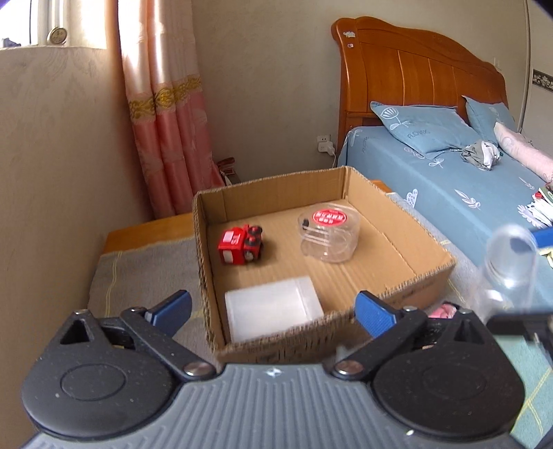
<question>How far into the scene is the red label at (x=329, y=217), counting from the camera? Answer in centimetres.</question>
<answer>Looks like 32.1 cm.</answer>
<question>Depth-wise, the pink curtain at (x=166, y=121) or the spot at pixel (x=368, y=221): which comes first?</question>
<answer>The spot at pixel (x=368, y=221) is closer.</answer>
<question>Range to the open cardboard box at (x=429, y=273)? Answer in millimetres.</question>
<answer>About 209 mm.</answer>
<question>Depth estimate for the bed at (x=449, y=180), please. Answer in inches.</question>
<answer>The bed at (x=449, y=180) sits about 30.0 in away.</answer>
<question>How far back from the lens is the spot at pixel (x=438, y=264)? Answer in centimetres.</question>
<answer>I'd estimate 24.7 cm.</answer>
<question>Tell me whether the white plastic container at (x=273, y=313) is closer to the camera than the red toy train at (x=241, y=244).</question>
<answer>yes</answer>
